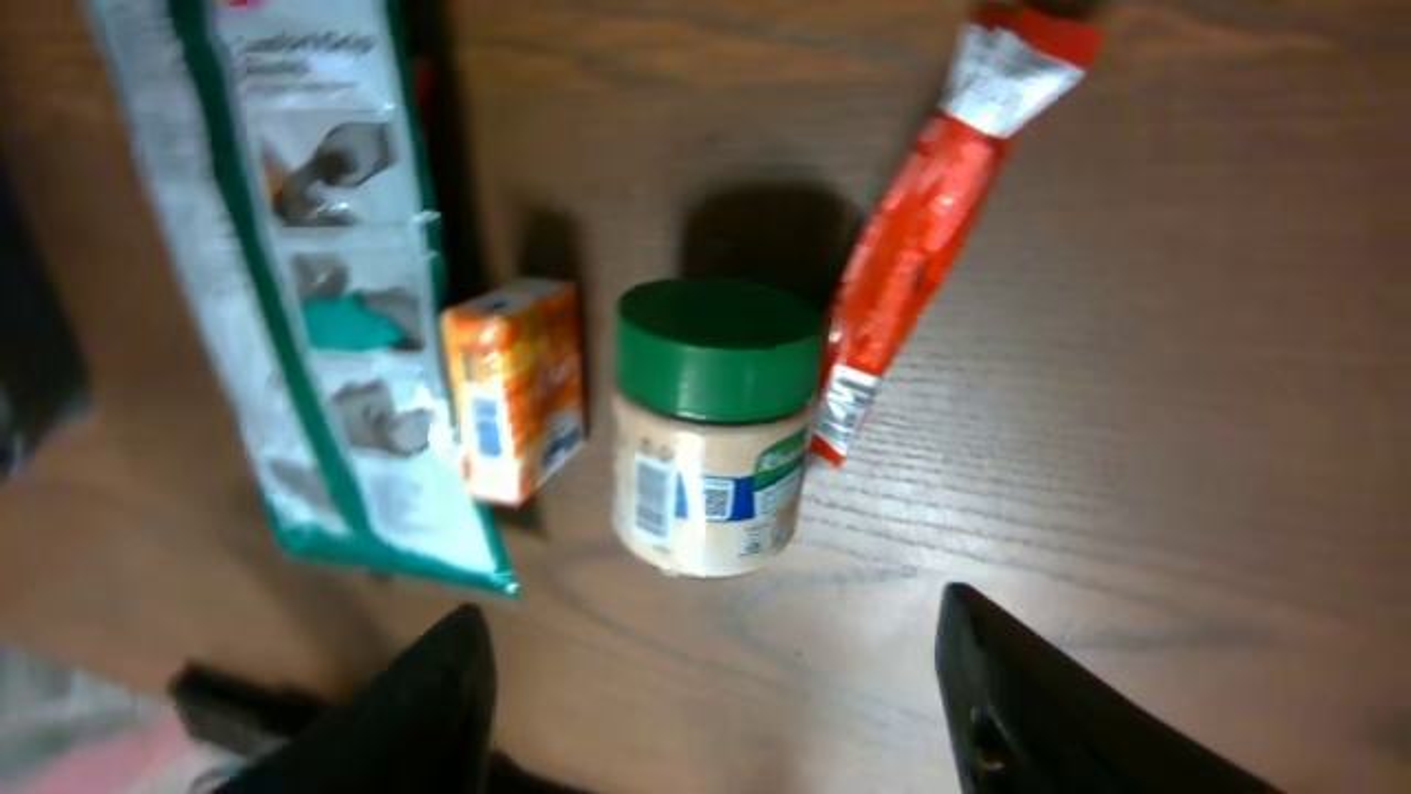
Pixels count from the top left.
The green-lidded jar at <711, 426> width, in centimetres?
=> Measured across, the green-lidded jar at <711, 426> comes to 6.0 centimetres.
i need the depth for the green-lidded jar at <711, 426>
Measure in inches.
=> The depth of the green-lidded jar at <711, 426> is 8.2 inches.
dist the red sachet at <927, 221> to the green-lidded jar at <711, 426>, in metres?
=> Taking depth into account, the red sachet at <927, 221> and the green-lidded jar at <711, 426> are 0.087 metres apart.
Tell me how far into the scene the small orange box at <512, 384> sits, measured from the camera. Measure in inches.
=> Seen from the camera, the small orange box at <512, 384> lies at a depth of 9.9 inches.
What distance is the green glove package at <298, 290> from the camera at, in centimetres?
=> From where the picture was taken, the green glove package at <298, 290> is about 26.9 centimetres away.
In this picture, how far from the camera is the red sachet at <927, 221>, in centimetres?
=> Looking through the camera, the red sachet at <927, 221> is about 20.9 centimetres away.
